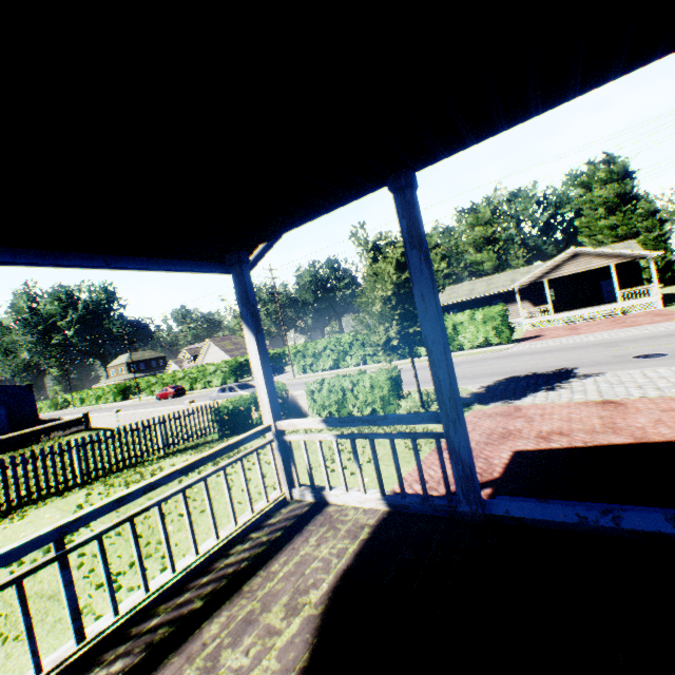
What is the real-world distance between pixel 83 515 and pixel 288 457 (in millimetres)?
2422

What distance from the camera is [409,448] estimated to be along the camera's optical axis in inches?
326

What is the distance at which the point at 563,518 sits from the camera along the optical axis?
2.97m

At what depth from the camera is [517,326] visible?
39906 millimetres

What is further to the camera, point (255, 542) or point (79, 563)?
point (79, 563)

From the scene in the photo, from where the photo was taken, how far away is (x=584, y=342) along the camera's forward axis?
1994 cm

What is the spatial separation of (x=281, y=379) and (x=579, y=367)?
29.0 m

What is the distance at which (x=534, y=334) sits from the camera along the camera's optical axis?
28.7m

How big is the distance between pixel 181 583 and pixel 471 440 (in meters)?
6.90

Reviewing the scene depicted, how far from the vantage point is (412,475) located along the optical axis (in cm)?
665

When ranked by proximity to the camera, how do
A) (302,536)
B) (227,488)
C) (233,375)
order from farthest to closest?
(233,375)
(227,488)
(302,536)

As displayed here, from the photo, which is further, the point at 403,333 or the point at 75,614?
the point at 403,333

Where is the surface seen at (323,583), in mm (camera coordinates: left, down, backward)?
(123, 2133, -2924)

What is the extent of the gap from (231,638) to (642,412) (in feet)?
32.6

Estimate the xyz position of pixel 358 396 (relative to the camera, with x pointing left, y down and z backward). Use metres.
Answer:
(-0.83, 2.35, -13.55)

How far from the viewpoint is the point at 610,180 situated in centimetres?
6269

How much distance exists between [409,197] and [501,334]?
82.6 ft

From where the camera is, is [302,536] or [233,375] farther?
[233,375]

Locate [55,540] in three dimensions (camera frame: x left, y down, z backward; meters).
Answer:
(2.20, 1.58, -2.63)

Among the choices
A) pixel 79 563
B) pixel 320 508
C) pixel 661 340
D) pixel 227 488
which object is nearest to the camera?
pixel 227 488

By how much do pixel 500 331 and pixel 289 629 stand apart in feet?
87.2

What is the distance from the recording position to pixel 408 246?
332 centimetres

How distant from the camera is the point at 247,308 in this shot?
4637mm
